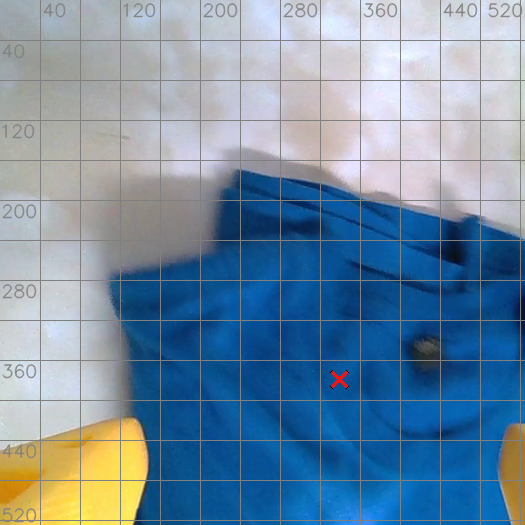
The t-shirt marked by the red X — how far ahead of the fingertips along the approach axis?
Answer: 2.7in
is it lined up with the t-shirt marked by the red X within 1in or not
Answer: No
